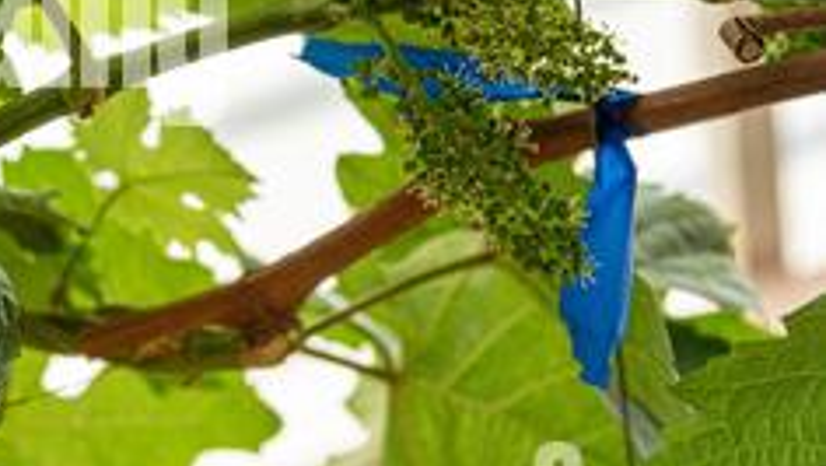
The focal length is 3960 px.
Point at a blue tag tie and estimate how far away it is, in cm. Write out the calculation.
Pixel: (600, 208)
Endpoints: (313, 36), (631, 292)
Size in the image = sqrt((631 - 313)**2 + (292 - 36)**2) = 408 px
Physical size ~ 9.0 cm
Depth = focal length * physical size / size in the image = 3960 * 9.0 / 408 = 87.4 cm
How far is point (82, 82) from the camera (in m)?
0.85
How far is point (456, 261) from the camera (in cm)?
104.5
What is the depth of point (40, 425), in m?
1.14
